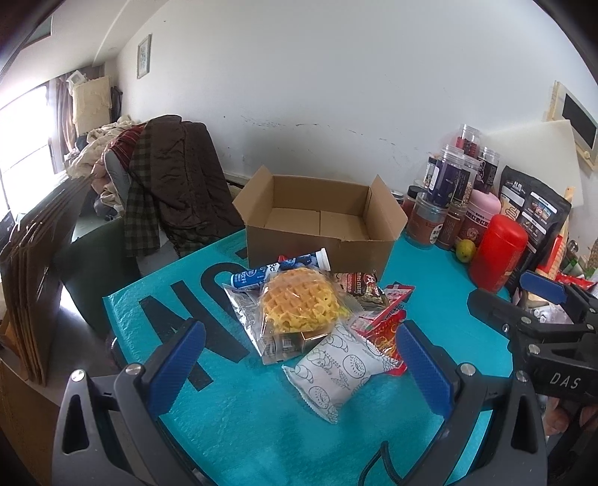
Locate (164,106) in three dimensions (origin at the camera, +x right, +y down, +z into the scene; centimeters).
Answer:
(-92.4, -101.1, 114.7)

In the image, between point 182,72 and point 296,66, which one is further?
point 182,72

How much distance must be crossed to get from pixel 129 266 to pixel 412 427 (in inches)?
41.70

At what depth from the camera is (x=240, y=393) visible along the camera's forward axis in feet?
0.726

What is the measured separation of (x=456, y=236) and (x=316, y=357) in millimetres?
470

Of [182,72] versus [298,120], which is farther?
[182,72]

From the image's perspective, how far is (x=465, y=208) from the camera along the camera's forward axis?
1.374 ft

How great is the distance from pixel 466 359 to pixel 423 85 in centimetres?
65.9

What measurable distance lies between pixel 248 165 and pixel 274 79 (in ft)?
1.340

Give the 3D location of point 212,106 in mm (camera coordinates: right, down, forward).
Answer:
(-422, -727, 913)

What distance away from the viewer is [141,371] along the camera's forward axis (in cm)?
6.1

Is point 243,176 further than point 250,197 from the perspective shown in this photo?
Yes

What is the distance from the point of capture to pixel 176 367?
2.98 inches

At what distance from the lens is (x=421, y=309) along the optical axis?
0.338 metres

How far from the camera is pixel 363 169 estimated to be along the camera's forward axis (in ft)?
2.256

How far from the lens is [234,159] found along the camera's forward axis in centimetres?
100.3

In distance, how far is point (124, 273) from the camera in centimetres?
77.8
